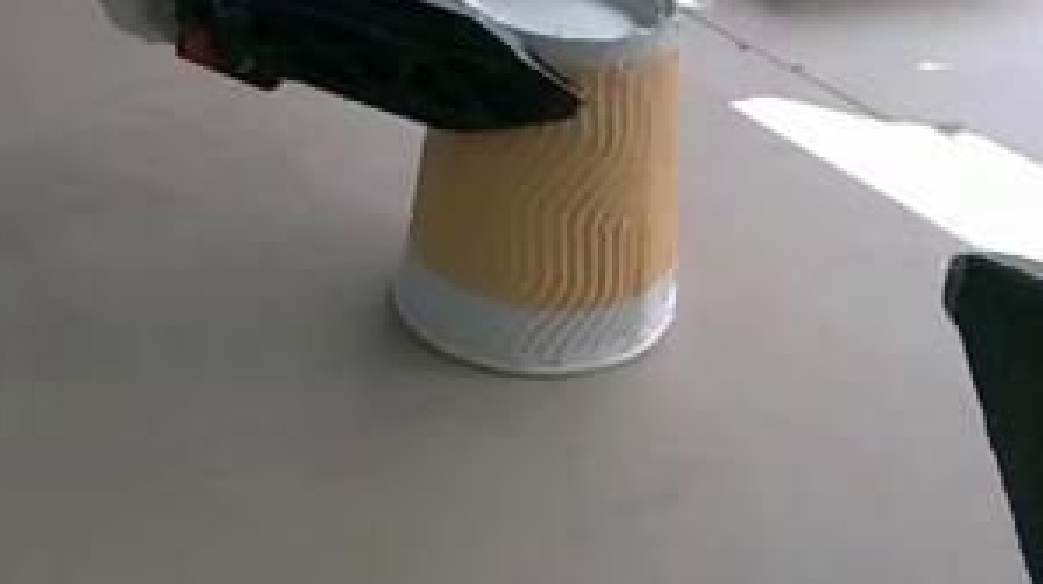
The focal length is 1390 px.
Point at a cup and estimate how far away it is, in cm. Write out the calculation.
Position in the image: (540, 246)
Opposite edges: (421, 159), (676, 174)
Span in the image = √((676 − 421)² + (174 − 159)²) = 255 px
Real span ≈ 5.9 cm
Depth = focal length × real span / span in the image = 1390 × 5.9 / 255 = 32.2 cm
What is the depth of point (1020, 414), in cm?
9.1
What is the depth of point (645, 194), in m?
0.31
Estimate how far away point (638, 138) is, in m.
0.31
